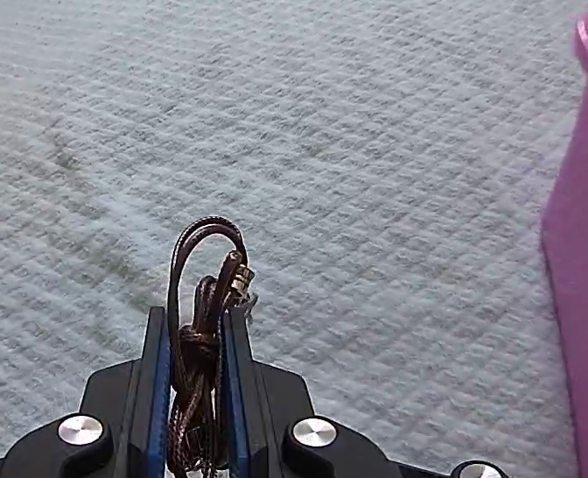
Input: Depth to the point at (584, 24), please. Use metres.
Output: approximately 0.272 metres
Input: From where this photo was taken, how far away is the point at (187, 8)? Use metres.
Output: approximately 0.574 metres
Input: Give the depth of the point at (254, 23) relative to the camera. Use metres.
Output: approximately 0.555 metres
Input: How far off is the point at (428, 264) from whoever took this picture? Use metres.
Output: approximately 0.398 metres
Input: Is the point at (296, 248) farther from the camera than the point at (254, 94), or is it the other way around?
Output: the point at (254, 94)
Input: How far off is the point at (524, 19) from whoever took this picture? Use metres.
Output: approximately 0.551 metres
